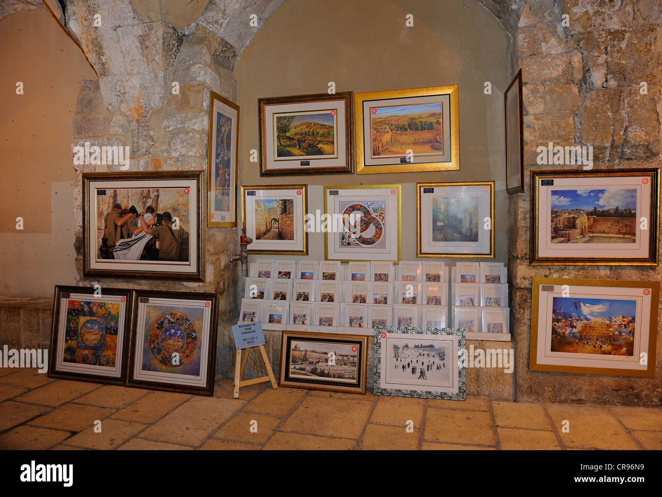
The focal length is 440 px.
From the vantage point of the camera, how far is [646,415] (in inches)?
126

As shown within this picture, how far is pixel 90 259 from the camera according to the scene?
426cm

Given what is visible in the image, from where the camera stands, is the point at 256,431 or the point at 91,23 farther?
the point at 91,23

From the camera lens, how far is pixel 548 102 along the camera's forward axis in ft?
11.0

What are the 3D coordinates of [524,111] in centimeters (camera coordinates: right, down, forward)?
(150, -106, 338)

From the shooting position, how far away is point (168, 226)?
4004 millimetres

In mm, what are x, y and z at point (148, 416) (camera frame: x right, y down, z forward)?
(-1355, 1243, 3264)

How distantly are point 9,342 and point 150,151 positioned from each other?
265 cm

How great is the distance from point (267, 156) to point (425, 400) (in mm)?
2686

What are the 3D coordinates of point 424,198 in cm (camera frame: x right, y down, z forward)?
(86, -46, 402)

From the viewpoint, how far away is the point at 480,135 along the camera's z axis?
154 inches

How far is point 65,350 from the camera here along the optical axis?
4.14 metres

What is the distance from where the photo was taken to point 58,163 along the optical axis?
4.81 meters

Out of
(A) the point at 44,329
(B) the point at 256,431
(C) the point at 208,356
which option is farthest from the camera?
(A) the point at 44,329

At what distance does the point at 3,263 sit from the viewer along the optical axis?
5.03m

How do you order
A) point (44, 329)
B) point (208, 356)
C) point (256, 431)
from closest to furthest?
1. point (256, 431)
2. point (208, 356)
3. point (44, 329)

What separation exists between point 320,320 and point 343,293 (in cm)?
33

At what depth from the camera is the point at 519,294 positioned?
3.52m

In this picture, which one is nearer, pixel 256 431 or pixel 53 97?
pixel 256 431

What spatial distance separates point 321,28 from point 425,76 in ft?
3.63

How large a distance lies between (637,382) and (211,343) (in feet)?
11.1

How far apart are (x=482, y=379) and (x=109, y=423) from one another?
9.29 ft
